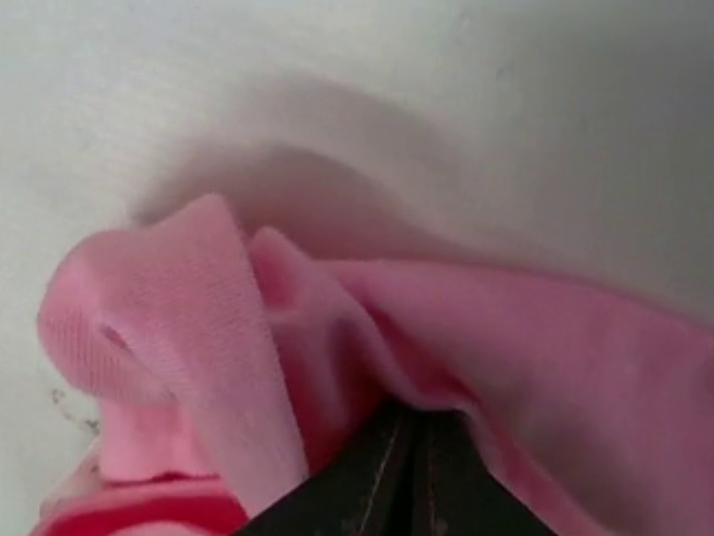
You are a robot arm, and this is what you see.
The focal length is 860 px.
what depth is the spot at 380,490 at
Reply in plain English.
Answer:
Relative to the camera, the spot at 380,490 sits at a depth of 0.100 meters.
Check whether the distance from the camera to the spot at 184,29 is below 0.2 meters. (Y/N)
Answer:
Y
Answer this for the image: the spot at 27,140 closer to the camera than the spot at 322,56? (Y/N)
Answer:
N
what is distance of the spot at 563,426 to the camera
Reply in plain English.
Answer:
The spot at 563,426 is at a depth of 0.128 meters.
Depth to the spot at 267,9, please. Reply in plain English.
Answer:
The photo places the spot at 267,9 at a depth of 0.113 meters.
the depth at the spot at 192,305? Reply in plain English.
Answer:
The spot at 192,305 sits 0.114 meters from the camera.
